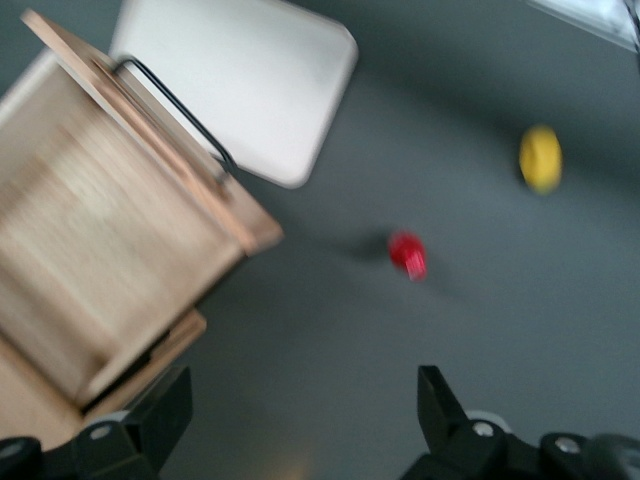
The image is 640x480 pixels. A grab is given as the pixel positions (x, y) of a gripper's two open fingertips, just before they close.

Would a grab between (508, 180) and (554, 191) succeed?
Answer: No

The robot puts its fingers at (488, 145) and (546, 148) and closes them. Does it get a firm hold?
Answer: No

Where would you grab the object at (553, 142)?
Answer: [[511, 162], [565, 160]]

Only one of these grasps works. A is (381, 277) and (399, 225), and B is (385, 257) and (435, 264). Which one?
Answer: B

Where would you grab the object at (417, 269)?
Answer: [[404, 234], [413, 282]]

